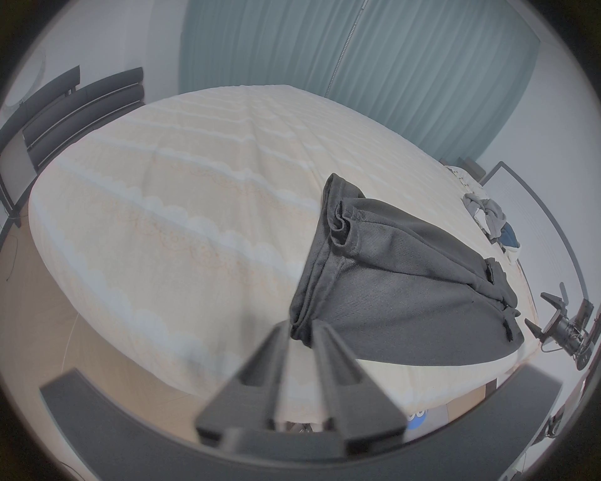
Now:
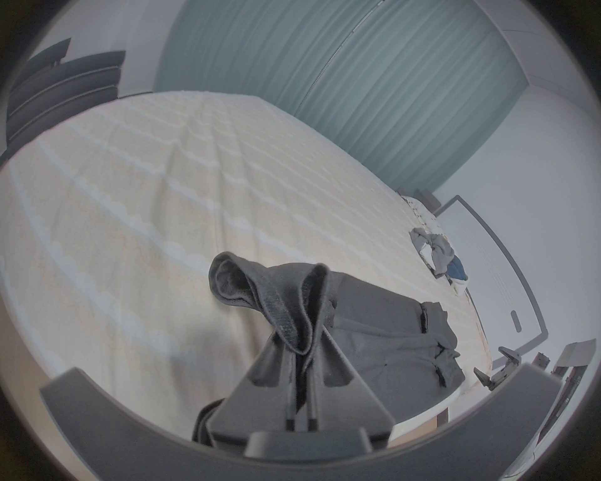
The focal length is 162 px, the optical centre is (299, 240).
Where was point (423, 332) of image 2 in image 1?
[491, 283]
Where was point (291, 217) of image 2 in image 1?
[368, 176]
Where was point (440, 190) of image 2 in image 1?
[483, 158]
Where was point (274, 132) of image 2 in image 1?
[319, 111]
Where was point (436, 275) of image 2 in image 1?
[491, 240]
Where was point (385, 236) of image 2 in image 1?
[443, 199]
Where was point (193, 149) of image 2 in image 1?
[266, 125]
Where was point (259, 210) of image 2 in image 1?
[342, 170]
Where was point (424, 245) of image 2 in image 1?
[478, 210]
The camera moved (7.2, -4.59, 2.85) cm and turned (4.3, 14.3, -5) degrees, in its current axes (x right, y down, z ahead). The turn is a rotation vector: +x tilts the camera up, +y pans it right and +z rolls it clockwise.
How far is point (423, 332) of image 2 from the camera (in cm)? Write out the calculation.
In image 1: (491, 283)
Lens distortion: too large to triangulate
Depth ~ 25.3 cm
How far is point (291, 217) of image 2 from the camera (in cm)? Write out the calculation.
In image 1: (368, 176)
Lens distortion: too large to triangulate
Depth ~ 25.7 cm
